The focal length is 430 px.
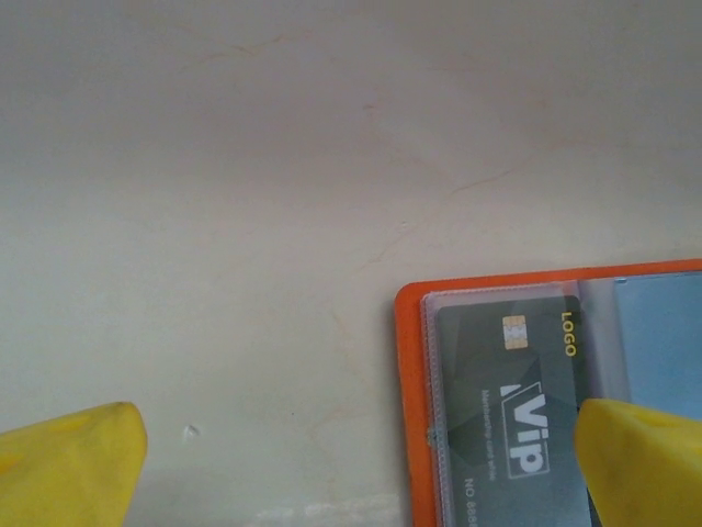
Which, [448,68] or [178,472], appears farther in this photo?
[448,68]

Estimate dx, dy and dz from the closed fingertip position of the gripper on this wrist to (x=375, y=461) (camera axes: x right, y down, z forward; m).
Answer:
(0.007, 0.034, 0.055)

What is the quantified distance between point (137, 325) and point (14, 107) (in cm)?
8.5

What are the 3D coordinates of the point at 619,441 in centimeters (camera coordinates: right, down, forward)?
(4.9, 3.3, 7.9)

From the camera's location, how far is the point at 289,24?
0.526ft

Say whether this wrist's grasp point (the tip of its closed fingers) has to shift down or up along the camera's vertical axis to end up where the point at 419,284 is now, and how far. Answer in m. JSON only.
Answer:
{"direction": "up", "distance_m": 0.027}

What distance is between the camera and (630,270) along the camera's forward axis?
0.545 feet

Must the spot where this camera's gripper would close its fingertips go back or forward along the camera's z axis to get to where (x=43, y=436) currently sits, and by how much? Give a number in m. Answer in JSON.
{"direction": "back", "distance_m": 0.018}

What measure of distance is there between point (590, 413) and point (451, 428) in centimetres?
6.2

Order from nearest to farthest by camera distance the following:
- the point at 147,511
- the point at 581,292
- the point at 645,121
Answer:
the point at 147,511, the point at 581,292, the point at 645,121

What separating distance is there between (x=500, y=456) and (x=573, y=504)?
0.030 meters

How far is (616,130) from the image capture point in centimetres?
17.5

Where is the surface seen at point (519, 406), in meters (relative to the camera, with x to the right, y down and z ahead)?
(0.056, 0.048, 0.144)

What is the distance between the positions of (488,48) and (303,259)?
0.112 m

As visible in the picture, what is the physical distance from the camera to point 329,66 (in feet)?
0.527

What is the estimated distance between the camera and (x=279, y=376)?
0.147 metres

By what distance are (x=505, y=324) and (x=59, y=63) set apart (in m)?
0.178

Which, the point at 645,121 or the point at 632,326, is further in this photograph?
the point at 645,121

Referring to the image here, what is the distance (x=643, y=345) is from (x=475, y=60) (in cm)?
12.5

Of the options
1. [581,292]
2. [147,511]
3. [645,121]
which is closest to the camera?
[147,511]

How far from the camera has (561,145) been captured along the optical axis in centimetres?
17.1

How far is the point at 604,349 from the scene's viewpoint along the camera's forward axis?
0.152m

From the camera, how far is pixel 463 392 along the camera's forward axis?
0.143 metres

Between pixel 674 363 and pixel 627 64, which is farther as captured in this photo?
pixel 627 64

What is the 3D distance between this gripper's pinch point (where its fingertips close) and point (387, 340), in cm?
6.1

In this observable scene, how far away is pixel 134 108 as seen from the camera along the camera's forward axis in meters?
0.149

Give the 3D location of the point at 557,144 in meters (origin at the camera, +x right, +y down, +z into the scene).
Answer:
(0.082, -0.047, 0.171)
